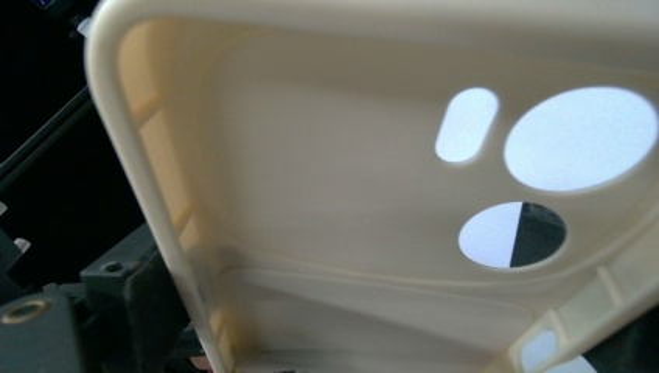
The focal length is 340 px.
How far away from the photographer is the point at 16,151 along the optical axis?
0.821 m

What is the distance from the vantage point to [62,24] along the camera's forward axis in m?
0.834

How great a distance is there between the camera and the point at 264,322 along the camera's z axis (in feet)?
0.304

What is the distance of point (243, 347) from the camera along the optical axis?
103mm

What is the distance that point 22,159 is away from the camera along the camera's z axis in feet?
2.684

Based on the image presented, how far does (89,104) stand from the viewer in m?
0.863

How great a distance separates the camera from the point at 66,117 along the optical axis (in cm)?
84.8

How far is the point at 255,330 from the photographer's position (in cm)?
9.6

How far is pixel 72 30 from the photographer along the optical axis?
0.843m
